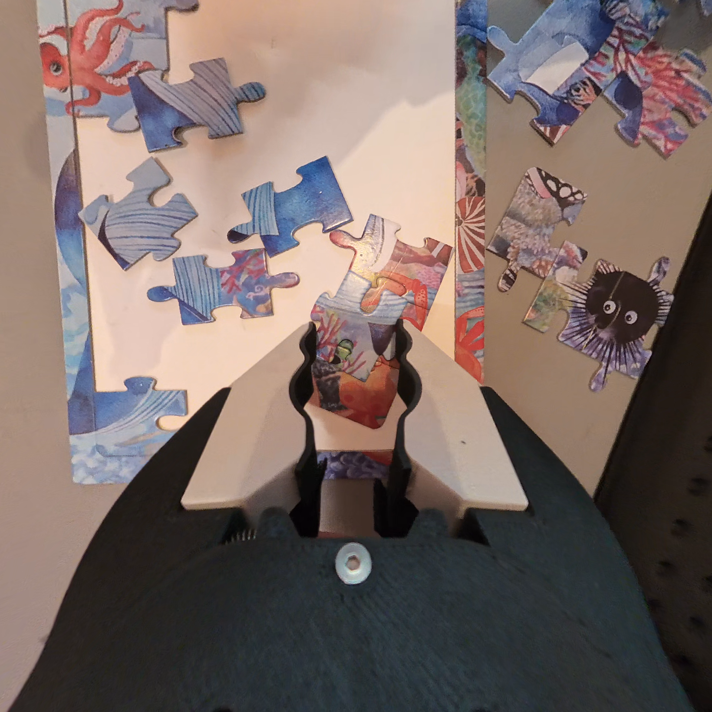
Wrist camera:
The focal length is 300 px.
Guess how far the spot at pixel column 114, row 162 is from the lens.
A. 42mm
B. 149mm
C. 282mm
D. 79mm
B.
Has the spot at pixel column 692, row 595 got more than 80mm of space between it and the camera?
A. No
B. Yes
B.
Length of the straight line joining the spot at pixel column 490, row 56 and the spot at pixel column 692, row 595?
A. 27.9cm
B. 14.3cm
A.
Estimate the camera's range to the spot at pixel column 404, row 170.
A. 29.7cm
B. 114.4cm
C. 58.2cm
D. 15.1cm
D.
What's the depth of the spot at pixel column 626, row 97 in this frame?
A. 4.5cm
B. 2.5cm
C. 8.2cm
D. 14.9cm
D.
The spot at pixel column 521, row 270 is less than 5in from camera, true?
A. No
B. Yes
A.
